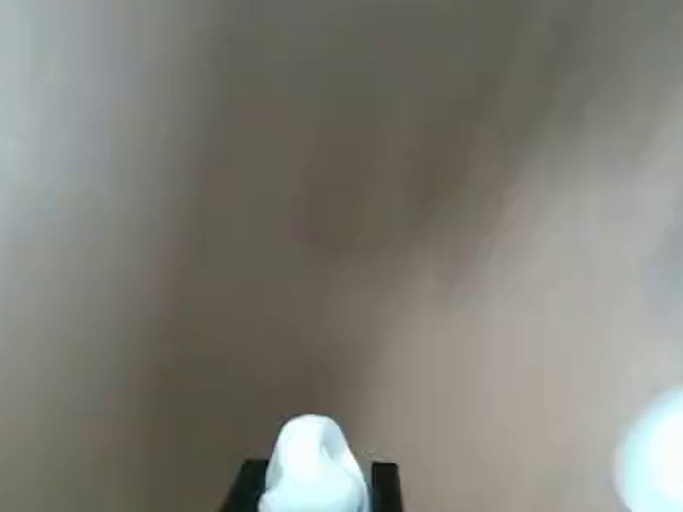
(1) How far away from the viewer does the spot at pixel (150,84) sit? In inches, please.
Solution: 11.3 inches
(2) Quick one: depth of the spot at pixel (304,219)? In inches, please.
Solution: 12.4 inches
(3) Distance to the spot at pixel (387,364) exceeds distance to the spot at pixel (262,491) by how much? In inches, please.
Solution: 8.4 inches
